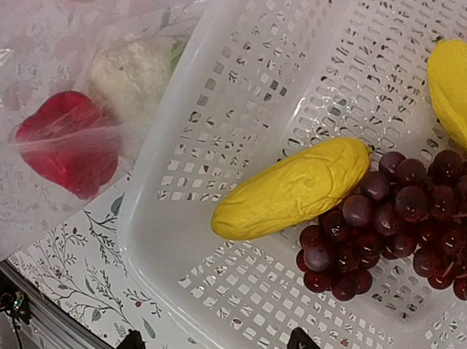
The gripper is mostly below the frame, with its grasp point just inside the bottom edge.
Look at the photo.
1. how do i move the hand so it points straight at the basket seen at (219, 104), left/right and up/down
right by 0.2 in / up by 2.6 in
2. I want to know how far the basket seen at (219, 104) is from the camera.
6.5 in
